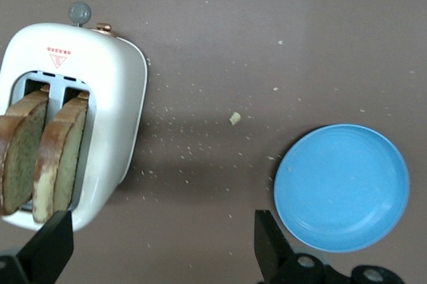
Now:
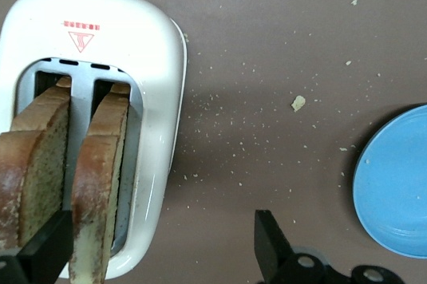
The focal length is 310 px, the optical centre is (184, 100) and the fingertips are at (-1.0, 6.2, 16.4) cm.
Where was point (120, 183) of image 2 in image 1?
[78, 161]
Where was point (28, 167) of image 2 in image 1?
[13, 137]
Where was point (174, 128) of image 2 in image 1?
[130, 130]
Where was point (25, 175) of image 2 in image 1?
[10, 141]
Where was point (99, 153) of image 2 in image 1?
[57, 131]
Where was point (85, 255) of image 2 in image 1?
[43, 194]
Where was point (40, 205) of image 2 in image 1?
[19, 166]
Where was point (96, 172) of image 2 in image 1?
[53, 141]
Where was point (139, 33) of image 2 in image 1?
[96, 58]
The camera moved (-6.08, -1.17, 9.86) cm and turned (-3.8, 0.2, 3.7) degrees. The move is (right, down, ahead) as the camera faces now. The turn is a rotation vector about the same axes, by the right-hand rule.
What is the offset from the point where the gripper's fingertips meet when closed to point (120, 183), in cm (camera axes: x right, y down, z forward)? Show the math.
Same point in image 1: (78, 161)
Lens distortion: small
Corrected for the turn = (78, 161) rotated by (3.8, -0.2, -3.7) degrees = (81, 147)
Parallax in x = 81 - 120 = -39 px
Pixels from centre = 81 - 184 = -103 px
Depth = (focal length · move right - pixels from centre · move ahead) / parallax = (310 · (-6.08) - (-103) · 9.86) / (-39) = (-1884.8 - (-1015.58)) / (-39) = -869.22 / (-39) = 22.3 cm
Right of the camera = (x - centre x) · depth / focal length = (120 - 184) · 22.3 / 310 = -4.6 cm
Down from the camera = (y - centre y) · depth / focal length = (183 - 100) · 22.3 / 310 = 6.0 cm
From the fingertips = (right, down, depth) - fingertips = (-4.6, 6.0, 22.3) - (-1.0, 6.2, 16.4) = (-3.6, -0.2, 5.9) cm
Between the fingers? no
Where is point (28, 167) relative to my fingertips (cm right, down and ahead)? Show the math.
Same point in image 1: (13, 137)
Lens distortion: small
Corrected for the turn = (13, 137) rotated by (3.8, -0.2, -3.7) degrees = (15, 127)
Parallax in y = 127 - 167 = -40 px
Pixels from centre = 127 - 100 = 27 px
Depth = (focal length · move down - pixels from centre · move ahead) / parallax = (310 · (-1.17) - 27 · 9.86) / (-40) = (-362.7 - 266.22) / (-40) = -628.92 / (-40) = 15.7 cm
Right of the camera = (x - centre x) · depth / focal length = (28 - 184) · 15.7 / 310 = -7.9 cm
Down from the camera = (y - centre y) · depth / focal length = (167 - 100) · 15.7 / 310 = 3.4 cm
From the fingertips = (right, down, depth) - fingertips = (-7.9, 3.4, 15.7) - (-1.0, 6.2, 16.4) = (-6.9, -2.8, -0.7) cm
Between the fingers? no
